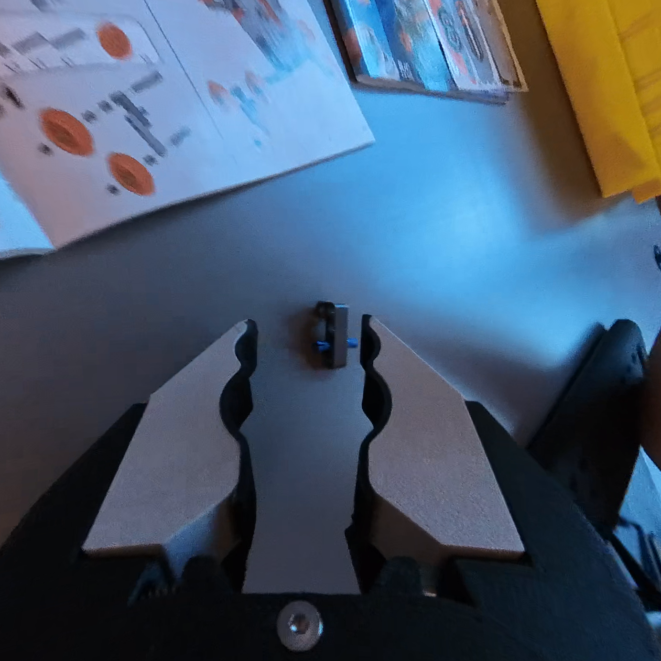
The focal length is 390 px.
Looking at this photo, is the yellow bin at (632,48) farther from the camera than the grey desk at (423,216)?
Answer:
yes
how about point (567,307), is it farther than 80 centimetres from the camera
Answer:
no
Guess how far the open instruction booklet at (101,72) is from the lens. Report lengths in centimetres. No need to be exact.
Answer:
about 14 centimetres
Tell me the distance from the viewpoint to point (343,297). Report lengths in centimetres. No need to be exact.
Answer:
about 20 centimetres
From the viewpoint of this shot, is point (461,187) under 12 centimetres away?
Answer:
no
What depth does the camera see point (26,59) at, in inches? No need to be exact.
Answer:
about 5 inches
